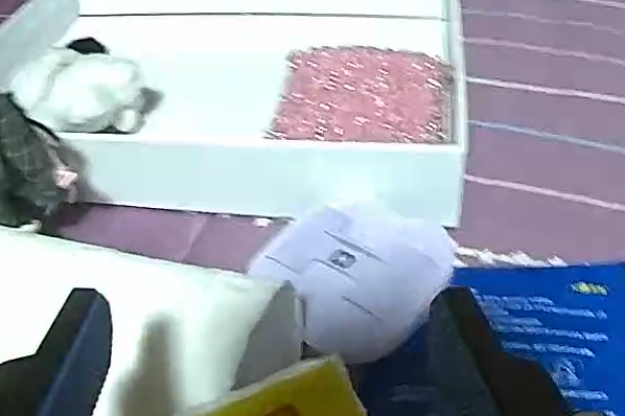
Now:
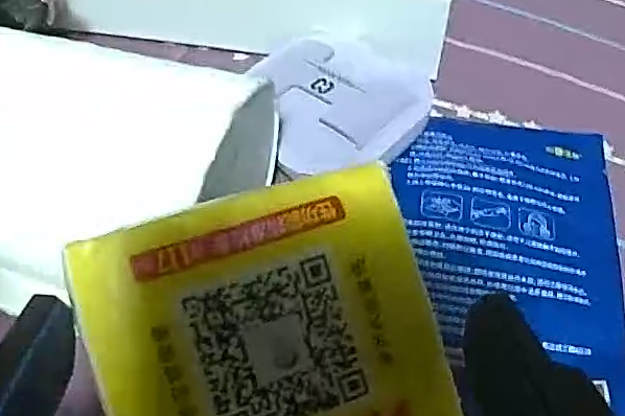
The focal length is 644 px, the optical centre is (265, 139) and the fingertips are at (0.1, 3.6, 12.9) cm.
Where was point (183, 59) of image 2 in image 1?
[195, 247]
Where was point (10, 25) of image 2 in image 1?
[30, 217]
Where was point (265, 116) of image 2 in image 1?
[279, 309]
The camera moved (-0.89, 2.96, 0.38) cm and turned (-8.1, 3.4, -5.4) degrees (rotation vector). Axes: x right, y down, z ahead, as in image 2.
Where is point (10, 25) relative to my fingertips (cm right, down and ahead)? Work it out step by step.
In image 1: (30, 217)
Lens distortion: too large to triangulate
Estimated depth ~ 23.8 cm
Right of the camera ~ -10.1 cm
Down from the camera ~ -4.5 cm
From the fingertips = (right, down, depth) - fingertips = (-10.1, -4.5, 23.8) - (0.1, 3.6, 12.9) = (-10.2, -8.1, 10.9) cm
Would the fingertips close on that exact spot? no
